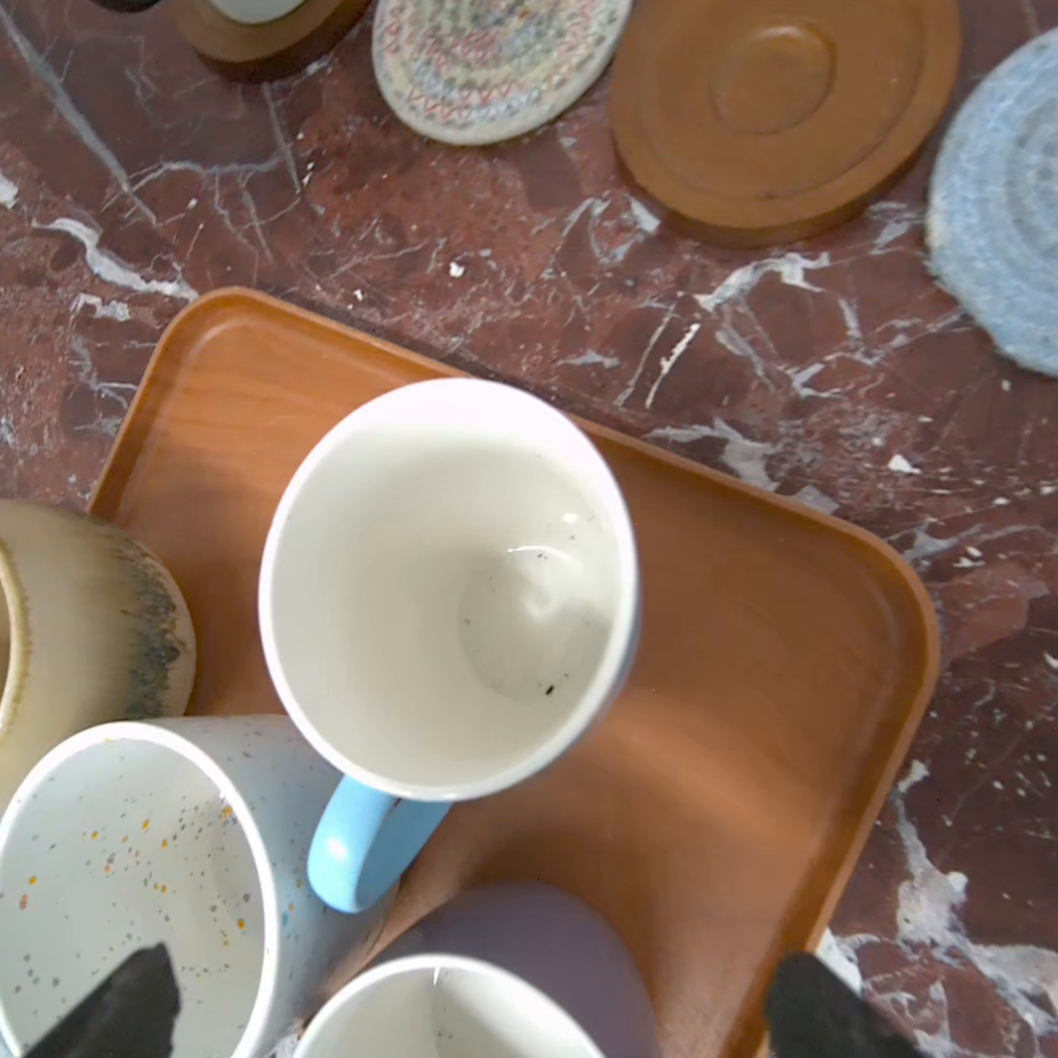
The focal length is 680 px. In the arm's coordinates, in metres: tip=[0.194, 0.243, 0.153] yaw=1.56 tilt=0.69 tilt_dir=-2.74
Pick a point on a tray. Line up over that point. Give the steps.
Tray: at (704, 817)
Spot straight below the gripper: (588, 819)
Error right in the image: about 0.037 m
Error up in the image: about 0.002 m
Image right, in the arm's axes = (cos(yaw), sin(yaw)) = (cos(1.56), sin(1.56)) = (0.011, 1.000)
Image up, in the arm's axes = (-sin(yaw), cos(yaw)) = (-1.000, 0.011)
Move = error right * image right + error up * image up = 0.037 * (0.011, 1.000) + 0.002 * (-1.000, 0.011) = (-0.002, 0.037) m
New position = tip + move = (0.194, 0.243) + (-0.002, 0.037) = (0.192, 0.280) m
Length of the move = sqrt((-0.002)^2 + 0.037^2) = 0.037 m
Lined up to begin with (within 0.02 m)? 0.037 >= 0.02, so no
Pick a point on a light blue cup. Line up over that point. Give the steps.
Light blue cup: at (477, 674)
Spot straight below the gripper: (588, 819)
Error right in the image: about -0.035 m
Error up in the image: about 0.046 m
Image right, in the arm's axes = (cos(yaw), sin(yaw)) = (cos(1.56), sin(1.56)) = (0.011, 1.000)
Image up, in the arm's axes = (-sin(yaw), cos(yaw)) = (-1.000, 0.011)
Move = error right * image right + error up * image up = -0.035 * (0.011, 1.000) + 0.046 * (-1.000, 0.011) = (-0.046, -0.034) m
New position = tip + move = (0.194, 0.243) + (-0.046, -0.034) = (0.148, 0.209) m
Length of the move = sqrt((-0.046)^2 + (-0.034)^2) = 0.057 m
Lined up to begin with (within 0.02 m)? 0.057 >= 0.02, so no
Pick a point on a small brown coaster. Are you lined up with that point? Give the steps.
Small brown coaster: at (764, 142)
Spot straight below the gripper: (588, 819)
Error right in the image: about 0.069 m
Error up in the image: about 0.212 m
Image right, in the arm's axes = (cos(yaw), sin(yaw)) = (cos(1.56), sin(1.56)) = (0.011, 1.000)
Image up, in the arm's axes = (-sin(yaw), cos(yaw)) = (-1.000, 0.011)
Move = error right * image right + error up * image up = 0.069 * (0.011, 1.000) + 0.212 * (-1.000, 0.011) = (-0.211, 0.071) m
New position = tip + move = (0.194, 0.243) + (-0.211, 0.071) = (-0.017, 0.314) m
Length of the move = sqrt((-0.211)^2 + 0.071^2) = 0.223 m
Lined up (within 0.02 m)? 0.223 >= 0.02, so no
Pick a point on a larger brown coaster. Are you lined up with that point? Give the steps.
Larger brown coaster: at (248, 49)
Spot straight below the gripper: (588, 819)
Error right in the image: about -0.134 m
Error up in the image: about 0.304 m
Image right, in the arm's axes = (cos(yaw), sin(yaw)) = (cos(1.56), sin(1.56)) = (0.011, 1.000)
Image up, in the arm's axes = (-sin(yaw), cos(yaw)) = (-1.000, 0.011)
Move = error right * image right + error up * image up = -0.134 * (0.011, 1.000) + 0.304 * (-1.000, 0.011) = (-0.305, -0.131) m
New position = tip + move = (0.194, 0.243) + (-0.305, -0.131) = (-0.111, 0.112) m
Length of the move = sqrt((-0.305)^2 + (-0.131)^2) = 0.332 m
Lined up (within 0.02 m)? 0.332 >= 0.02, so no
